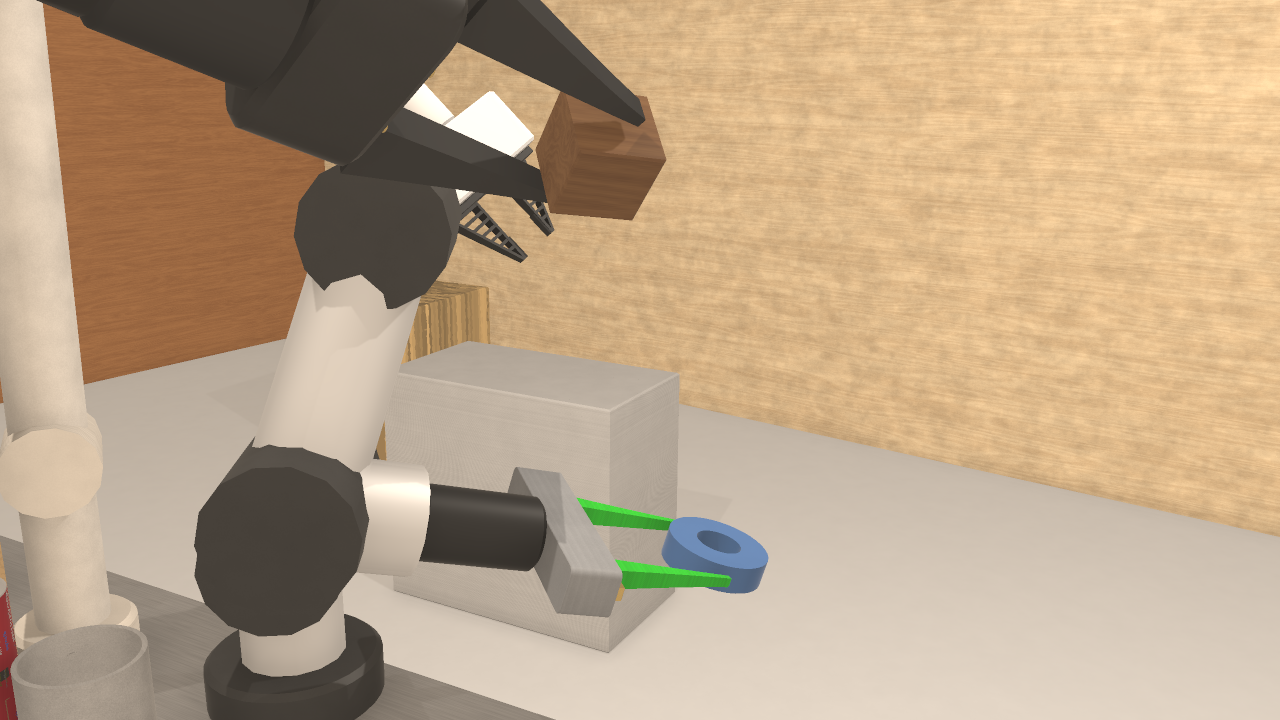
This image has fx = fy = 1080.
Has the block @ (x=597, y=160) got more than 20cm of space between it and the camera? (Y/N)
Y.
Verify: the point at (x=29, y=713) has smaller depth from the camera than the point at (x=986, y=110). (Y/N)
Y.
Tell me which of the point at (x=689, y=128) and the mug @ (x=84, y=664) sits nearer to the lens.
The mug @ (x=84, y=664).
Depth-wise, which is further back, the point at (x=85, y=665) or the point at (x=1184, y=259)?
The point at (x=1184, y=259).
Give me the range from the camera to the point at (x=51, y=619).
75.0cm.
So how far is the mug @ (x=84, y=664) from the point at (x=85, y=665)?
0.1cm.
If you stretched a string from the point at (x=986, y=110) straight to the block @ (x=597, y=160), how long would it be?
298.6cm.
